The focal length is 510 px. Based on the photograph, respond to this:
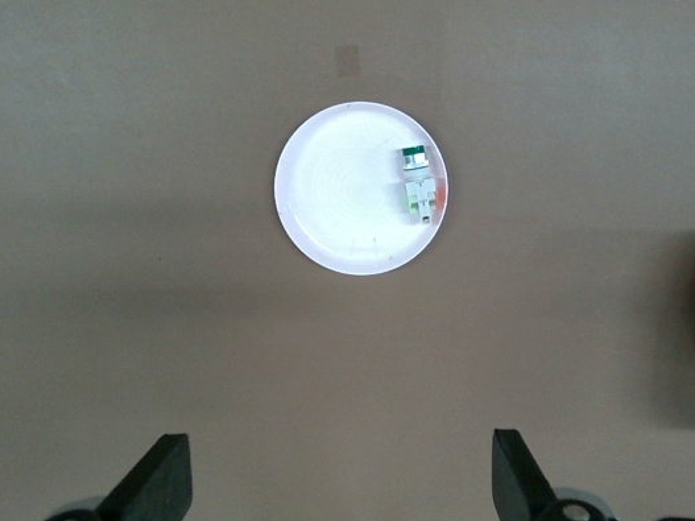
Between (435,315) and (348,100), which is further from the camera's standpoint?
(435,315)

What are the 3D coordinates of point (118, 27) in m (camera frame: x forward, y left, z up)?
(0.529, 0.235, 0.240)

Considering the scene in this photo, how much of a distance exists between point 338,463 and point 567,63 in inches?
21.11

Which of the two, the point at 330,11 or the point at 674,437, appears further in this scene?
the point at 674,437

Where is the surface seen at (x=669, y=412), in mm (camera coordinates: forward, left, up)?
(613, -400, -189)

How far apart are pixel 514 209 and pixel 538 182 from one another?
3.8 cm

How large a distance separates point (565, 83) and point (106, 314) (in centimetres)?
57.3

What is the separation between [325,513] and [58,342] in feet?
1.273

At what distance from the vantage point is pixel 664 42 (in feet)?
1.672

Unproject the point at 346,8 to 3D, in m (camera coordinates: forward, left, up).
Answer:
(0.515, 0.001, 0.257)

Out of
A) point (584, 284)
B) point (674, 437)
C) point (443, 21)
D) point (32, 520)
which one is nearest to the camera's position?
point (443, 21)

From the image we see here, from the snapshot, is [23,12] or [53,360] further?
[53,360]

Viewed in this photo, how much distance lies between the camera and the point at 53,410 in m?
0.639

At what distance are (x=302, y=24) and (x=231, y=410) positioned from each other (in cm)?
44.9

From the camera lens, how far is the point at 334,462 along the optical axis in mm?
644

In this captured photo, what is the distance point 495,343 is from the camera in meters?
0.599

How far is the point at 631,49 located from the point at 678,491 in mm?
553

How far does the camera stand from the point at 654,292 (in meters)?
0.576

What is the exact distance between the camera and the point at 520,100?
530 millimetres

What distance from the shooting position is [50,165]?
22.30 inches

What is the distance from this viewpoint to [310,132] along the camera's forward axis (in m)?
0.540

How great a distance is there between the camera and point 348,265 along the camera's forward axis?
57.3 cm

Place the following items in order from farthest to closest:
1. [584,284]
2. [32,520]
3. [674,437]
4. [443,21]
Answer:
[32,520] > [674,437] > [584,284] > [443,21]
